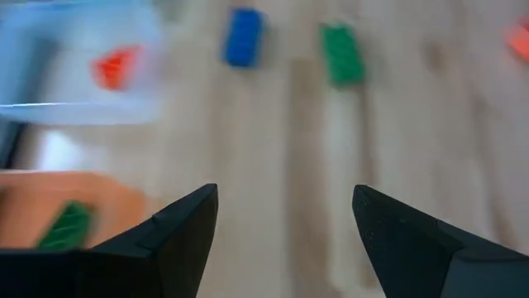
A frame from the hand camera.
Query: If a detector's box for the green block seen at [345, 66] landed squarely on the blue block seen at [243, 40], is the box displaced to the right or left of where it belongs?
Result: Left
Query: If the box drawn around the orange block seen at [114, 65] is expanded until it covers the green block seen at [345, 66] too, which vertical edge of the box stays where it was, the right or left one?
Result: Left
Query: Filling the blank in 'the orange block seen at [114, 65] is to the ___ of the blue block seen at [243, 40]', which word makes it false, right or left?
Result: Right
